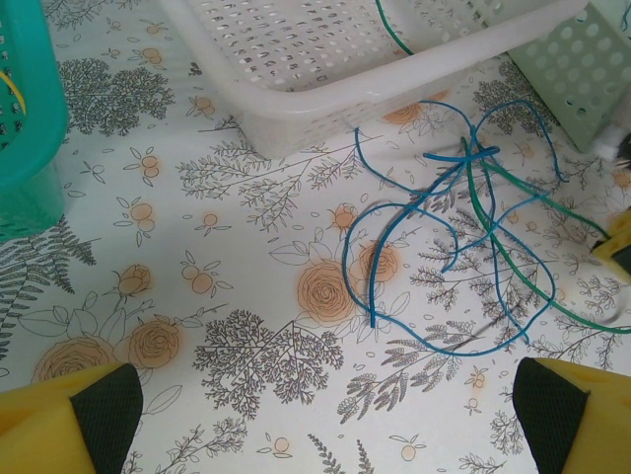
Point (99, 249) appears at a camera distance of 229 mm.
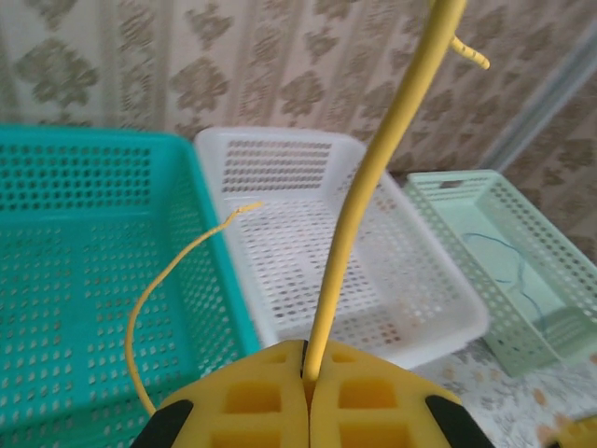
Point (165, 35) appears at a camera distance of 370 mm.
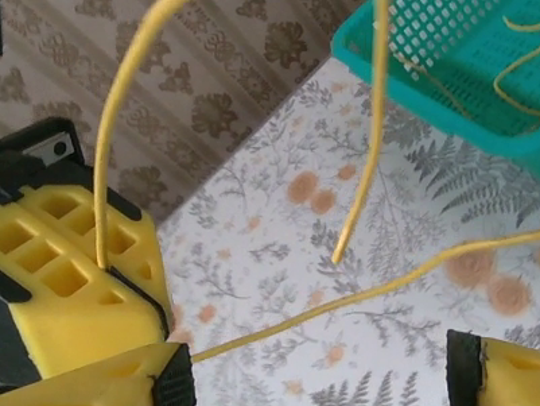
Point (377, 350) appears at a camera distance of 410 mm.
